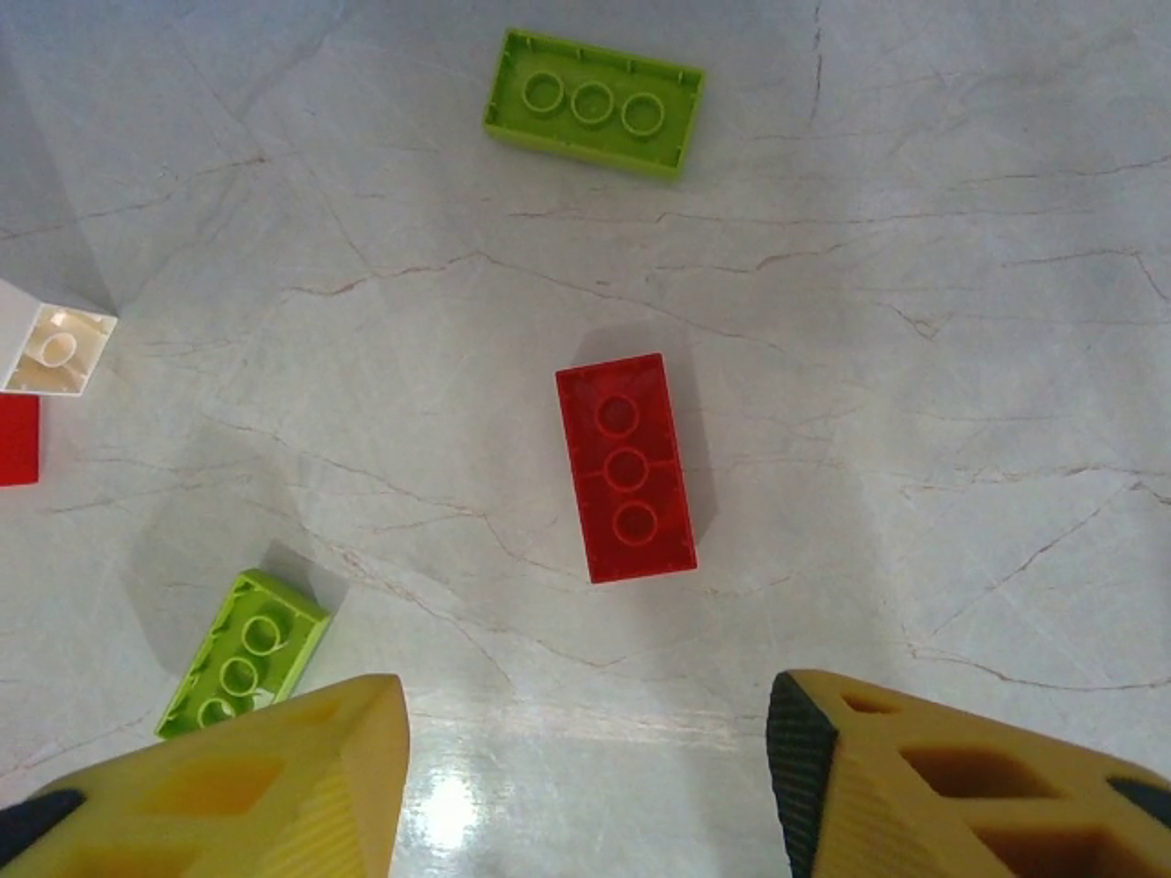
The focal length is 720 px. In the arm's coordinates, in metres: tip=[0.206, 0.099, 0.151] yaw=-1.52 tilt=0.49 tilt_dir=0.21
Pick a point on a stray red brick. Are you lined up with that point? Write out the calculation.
Stray red brick: pixel (626, 469)
Going straight down, the gripper lands at: (619, 569)
Error right in the picture: about 0.003 m
Error up in the picture: about 0.030 m
Picture right, in the arm's axes = (cos(yaw), sin(yaw)) = (cos(-1.52), sin(-1.52)) = (0.051, -0.999)
Picture up, in the arm's axes = (-sin(yaw), cos(yaw)) = (0.999, 0.051)
Move = error right * picture right + error up * picture up = 0.003 * (0.051, -0.999) + 0.030 * (0.999, 0.051) = (0.030, -0.001) m
Goal = tip + move = (0.206, 0.099) + (0.030, -0.001) = (0.236, 0.098) m
Distance to move = sqrt(0.030^2 + (-0.001)^2) = 0.030 m
Lined up (within 0.02 m)? 0.030 >= 0.02, so no
